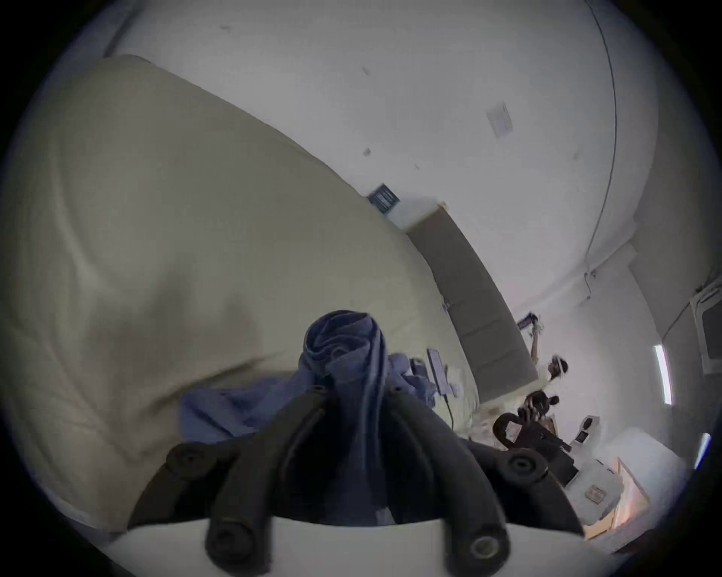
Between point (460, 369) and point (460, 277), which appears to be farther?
point (460, 277)

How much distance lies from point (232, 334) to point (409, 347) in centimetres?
47.1

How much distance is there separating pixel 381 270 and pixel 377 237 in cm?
21.6

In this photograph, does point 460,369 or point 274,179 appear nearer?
point 274,179

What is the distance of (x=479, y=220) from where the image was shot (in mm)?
1512

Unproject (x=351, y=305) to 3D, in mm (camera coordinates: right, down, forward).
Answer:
(-21, 34, 462)

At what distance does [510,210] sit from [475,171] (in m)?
0.644

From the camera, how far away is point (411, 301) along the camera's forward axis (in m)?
0.743

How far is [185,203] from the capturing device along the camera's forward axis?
239 millimetres

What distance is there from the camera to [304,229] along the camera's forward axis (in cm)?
46.8

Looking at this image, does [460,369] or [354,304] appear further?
[460,369]

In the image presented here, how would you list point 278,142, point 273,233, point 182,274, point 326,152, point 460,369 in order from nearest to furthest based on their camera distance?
point 182,274 < point 273,233 < point 278,142 < point 460,369 < point 326,152

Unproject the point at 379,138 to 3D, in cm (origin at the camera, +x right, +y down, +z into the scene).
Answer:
(8.9, -75.3, 89.1)

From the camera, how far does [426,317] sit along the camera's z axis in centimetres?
76.5

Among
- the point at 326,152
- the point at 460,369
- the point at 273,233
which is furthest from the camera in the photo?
the point at 326,152

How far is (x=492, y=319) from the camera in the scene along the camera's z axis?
838mm

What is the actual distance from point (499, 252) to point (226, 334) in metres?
2.426

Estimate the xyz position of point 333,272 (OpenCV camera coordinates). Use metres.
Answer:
(-0.062, -0.037, 0.469)

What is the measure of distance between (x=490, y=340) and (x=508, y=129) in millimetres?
1267

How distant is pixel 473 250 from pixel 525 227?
1306 millimetres

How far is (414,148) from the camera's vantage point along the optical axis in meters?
0.966

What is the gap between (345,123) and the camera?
797mm

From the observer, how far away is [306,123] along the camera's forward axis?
2.475ft
